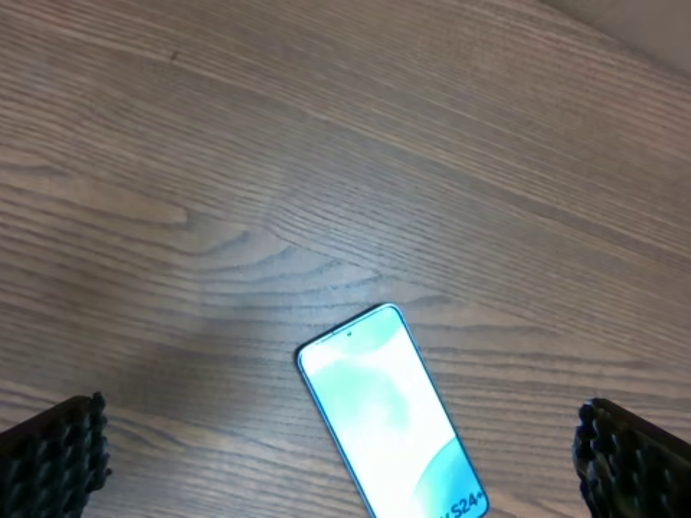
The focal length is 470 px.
distance from camera to the surface at [402, 446] (mm): 301
camera-to-surface at [170, 412] distance (mm): 272
farther one between the surface at [169, 255] and the surface at [521, 346]: surface at [521, 346]
real distance the surface at [379, 205] to the surface at [170, 412] (mm): 187
the surface at [169, 255]–the surface at [521, 346] distance (mm): 252
camera-nearest of the surface at [131, 469] and the surface at [379, 205]: surface at [131, 469]
